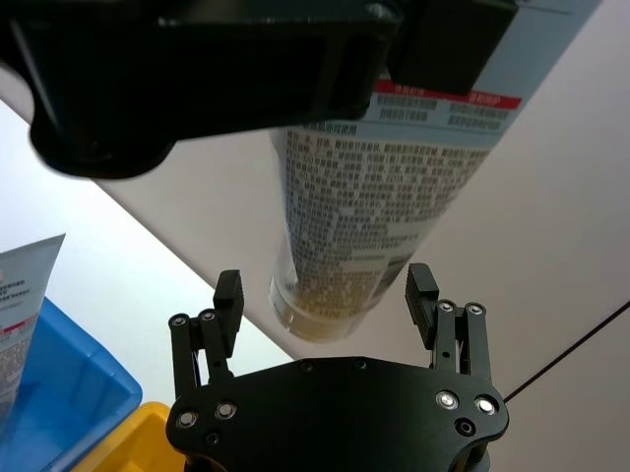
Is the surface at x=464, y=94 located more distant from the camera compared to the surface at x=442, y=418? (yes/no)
No
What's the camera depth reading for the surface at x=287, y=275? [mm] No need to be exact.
131 millimeters
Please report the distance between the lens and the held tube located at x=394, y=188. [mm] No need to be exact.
97 millimeters
